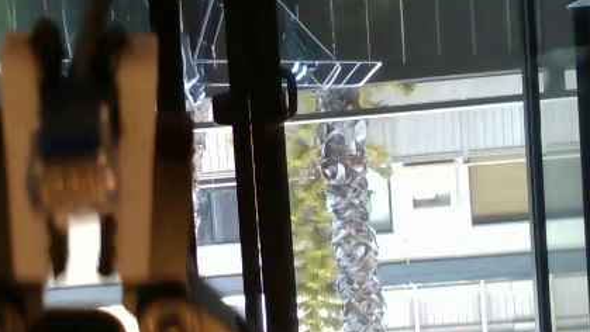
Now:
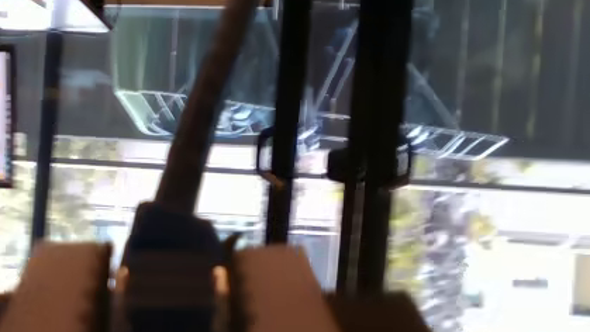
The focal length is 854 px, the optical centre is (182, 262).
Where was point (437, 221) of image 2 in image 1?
[333, 155]
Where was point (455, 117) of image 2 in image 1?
[331, 49]
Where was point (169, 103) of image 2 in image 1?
hidden
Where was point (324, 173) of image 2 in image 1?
[212, 120]
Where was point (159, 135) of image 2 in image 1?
hidden
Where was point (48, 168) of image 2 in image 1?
out of view
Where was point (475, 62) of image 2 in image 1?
out of view
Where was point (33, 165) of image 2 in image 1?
out of view
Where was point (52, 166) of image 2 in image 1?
out of view
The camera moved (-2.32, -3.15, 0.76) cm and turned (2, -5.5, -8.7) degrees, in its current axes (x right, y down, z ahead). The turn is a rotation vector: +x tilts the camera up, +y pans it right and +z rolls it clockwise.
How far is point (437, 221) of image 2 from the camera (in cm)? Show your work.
Same point in image 1: (333, 155)
Lens distortion: small
Without the rotation = (333, 155) rotated by (-2, 5.5, 8.7) degrees = (431, 214)
Disparity in y = 214 - 221 = -7 px, too small to triangulate
Depth by eye: about 264.9 cm
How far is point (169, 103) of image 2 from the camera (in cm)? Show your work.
Same point in image 1: hidden, so can't triangulate
Depth by eye: about 275.1 cm
